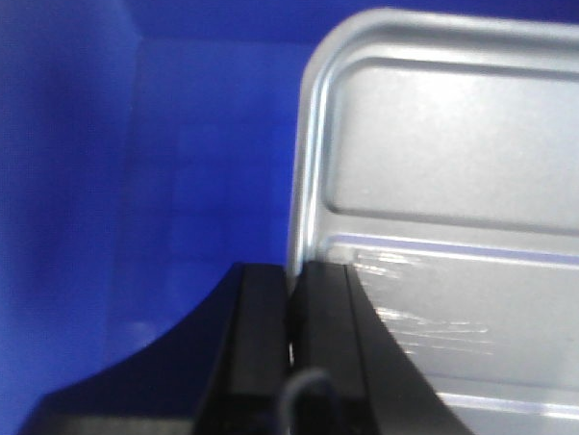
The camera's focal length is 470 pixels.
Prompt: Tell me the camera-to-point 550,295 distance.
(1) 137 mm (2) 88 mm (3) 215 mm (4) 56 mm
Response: (1) 137 mm

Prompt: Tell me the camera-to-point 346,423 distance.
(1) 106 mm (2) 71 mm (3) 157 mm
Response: (2) 71 mm

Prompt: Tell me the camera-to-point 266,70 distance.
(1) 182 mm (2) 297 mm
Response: (2) 297 mm

